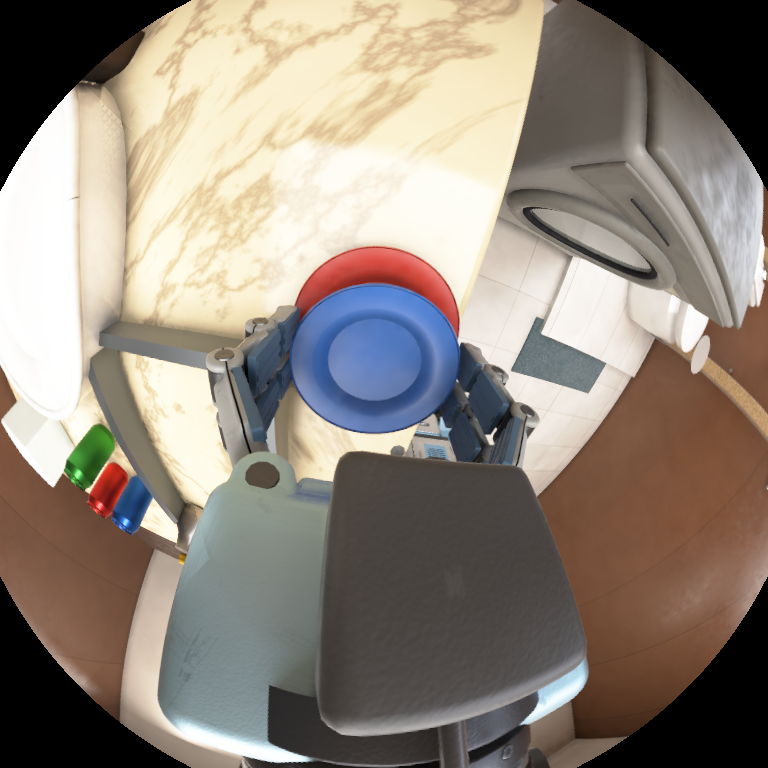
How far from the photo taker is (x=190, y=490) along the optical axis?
0.318 meters

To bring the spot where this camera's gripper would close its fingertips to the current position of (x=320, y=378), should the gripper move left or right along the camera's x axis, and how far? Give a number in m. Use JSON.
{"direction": "left", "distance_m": 0.033}

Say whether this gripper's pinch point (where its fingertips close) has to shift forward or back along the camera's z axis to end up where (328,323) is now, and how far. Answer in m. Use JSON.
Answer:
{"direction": "back", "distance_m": 0.018}

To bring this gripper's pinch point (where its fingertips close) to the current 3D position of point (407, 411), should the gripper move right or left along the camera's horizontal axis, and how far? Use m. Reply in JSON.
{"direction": "right", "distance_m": 0.020}

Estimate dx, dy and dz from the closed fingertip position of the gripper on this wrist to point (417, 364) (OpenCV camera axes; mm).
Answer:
(26, -2, 7)

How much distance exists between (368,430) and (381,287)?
0.095 metres

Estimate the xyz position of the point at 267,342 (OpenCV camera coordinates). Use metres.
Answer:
(-0.048, -0.017, 0.097)

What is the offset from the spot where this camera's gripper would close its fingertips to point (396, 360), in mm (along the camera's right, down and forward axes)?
(13, -4, 5)

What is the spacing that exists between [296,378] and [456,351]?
95 mm

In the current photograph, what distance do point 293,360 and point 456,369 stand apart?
95 millimetres

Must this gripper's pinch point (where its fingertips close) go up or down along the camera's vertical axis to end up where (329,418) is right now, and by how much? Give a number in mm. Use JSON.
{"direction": "down", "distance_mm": 33}

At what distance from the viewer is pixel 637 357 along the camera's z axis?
3.855 ft

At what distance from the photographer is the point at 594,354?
116.2 cm

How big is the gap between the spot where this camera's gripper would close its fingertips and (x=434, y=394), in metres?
0.041

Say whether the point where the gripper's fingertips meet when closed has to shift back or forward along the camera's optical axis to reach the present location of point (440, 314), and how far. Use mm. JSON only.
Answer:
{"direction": "back", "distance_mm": 20}

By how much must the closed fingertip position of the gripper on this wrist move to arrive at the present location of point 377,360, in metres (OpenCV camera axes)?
(0.001, -0.004, 0.005)

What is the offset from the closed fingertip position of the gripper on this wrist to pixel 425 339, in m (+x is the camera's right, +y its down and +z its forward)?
(0.028, -0.015, -0.009)

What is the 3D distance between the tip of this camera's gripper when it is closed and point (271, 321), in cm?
6.4

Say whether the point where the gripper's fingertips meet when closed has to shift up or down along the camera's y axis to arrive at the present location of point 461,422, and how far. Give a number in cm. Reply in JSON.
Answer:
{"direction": "down", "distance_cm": 3.1}

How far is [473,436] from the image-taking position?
0.125m
